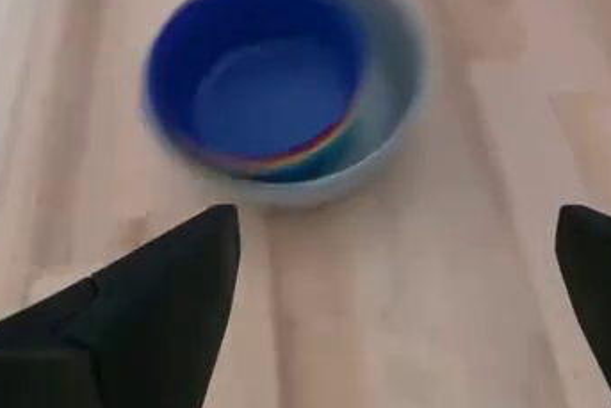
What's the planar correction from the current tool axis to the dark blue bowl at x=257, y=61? left 6.9cm, down 2.4cm
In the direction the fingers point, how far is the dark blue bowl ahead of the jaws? 25.5cm
